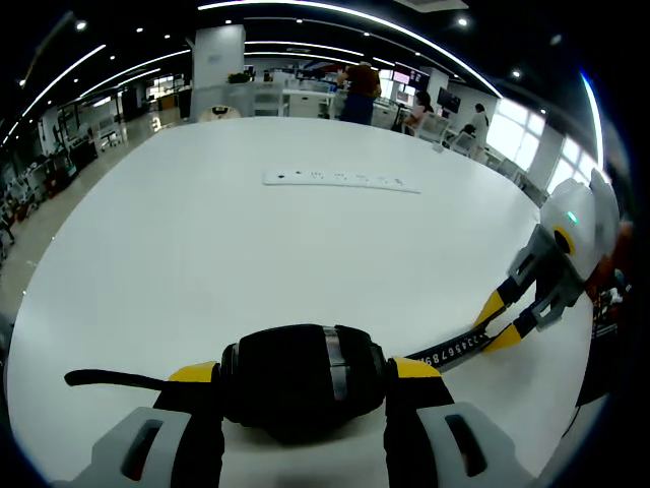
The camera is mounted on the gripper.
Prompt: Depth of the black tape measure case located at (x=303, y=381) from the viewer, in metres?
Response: approximately 0.065 metres

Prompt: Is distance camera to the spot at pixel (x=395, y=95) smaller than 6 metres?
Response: yes

